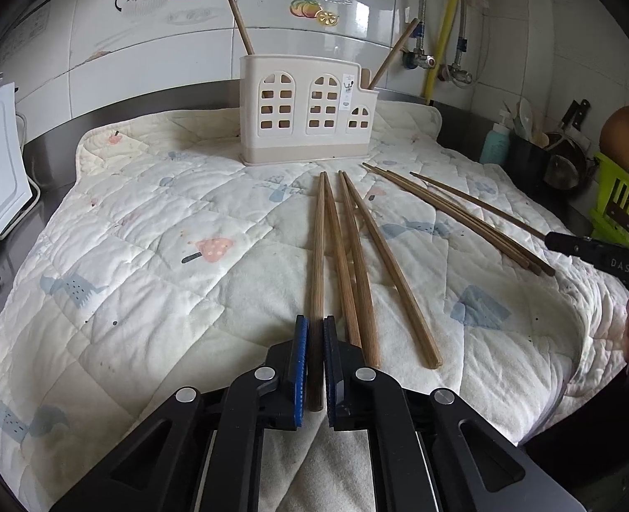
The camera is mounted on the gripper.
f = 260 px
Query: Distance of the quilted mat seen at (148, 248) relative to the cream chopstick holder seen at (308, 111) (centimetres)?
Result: 24.3 cm
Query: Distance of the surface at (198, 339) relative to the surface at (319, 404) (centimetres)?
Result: 6.7 cm
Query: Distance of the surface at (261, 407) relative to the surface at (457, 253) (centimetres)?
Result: 18.9 cm
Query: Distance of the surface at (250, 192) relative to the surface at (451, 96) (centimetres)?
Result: 64.2 cm
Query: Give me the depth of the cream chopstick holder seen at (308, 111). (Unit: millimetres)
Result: 285 mm
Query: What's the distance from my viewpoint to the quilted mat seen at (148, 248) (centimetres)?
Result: 16.4 cm
